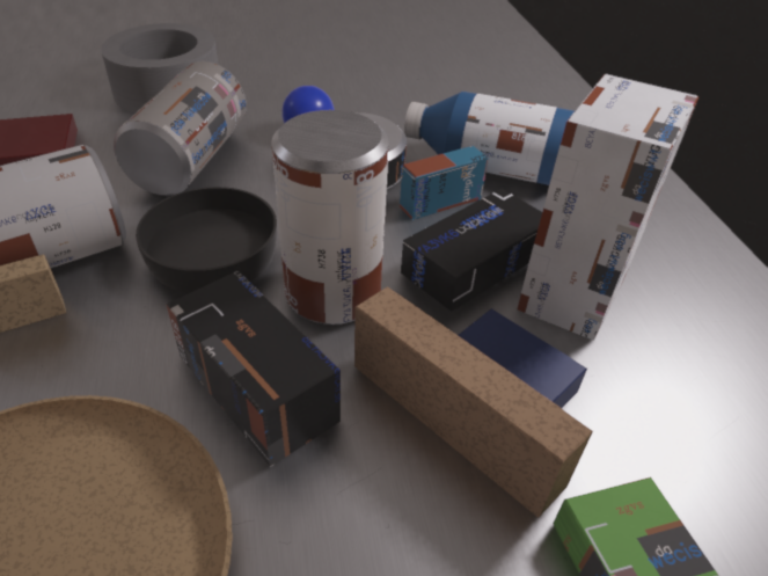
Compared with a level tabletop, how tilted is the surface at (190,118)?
44°

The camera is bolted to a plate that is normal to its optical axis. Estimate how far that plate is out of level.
48°

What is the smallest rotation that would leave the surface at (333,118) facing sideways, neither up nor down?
90°

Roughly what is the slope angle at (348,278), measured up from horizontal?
90°

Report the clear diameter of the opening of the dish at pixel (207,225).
9.6 centimeters

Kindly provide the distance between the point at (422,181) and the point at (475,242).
7.7 centimeters

